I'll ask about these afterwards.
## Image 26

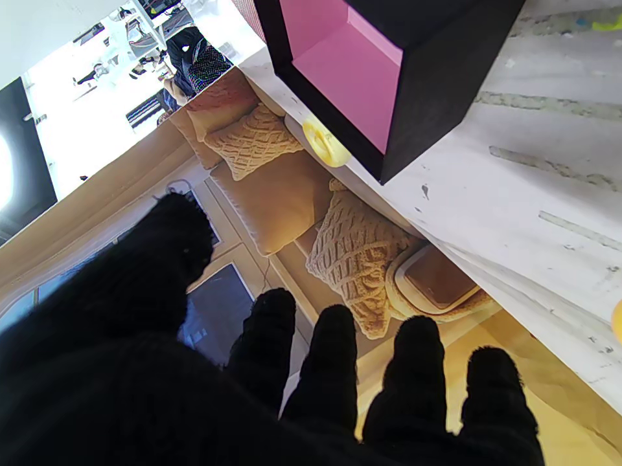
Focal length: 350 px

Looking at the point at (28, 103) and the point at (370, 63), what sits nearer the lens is the point at (370, 63).
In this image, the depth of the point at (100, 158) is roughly 152.5 inches.
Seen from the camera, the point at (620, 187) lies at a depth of 7.2 inches.
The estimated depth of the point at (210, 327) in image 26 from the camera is 25.1 inches.
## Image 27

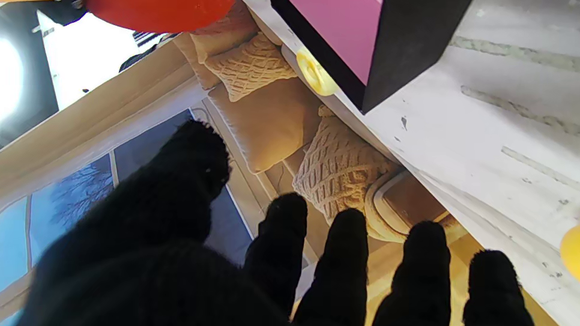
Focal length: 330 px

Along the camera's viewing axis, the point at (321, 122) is 27.5 inches out.
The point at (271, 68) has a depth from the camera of 33.3 inches.
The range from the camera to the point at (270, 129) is 28.7 inches.
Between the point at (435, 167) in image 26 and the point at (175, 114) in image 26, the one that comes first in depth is the point at (435, 167) in image 26.
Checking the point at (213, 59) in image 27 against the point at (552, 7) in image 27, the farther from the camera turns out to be the point at (213, 59) in image 27.
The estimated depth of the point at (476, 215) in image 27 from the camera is 14.4 inches.
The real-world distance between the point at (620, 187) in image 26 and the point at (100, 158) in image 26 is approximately 178.6 inches.
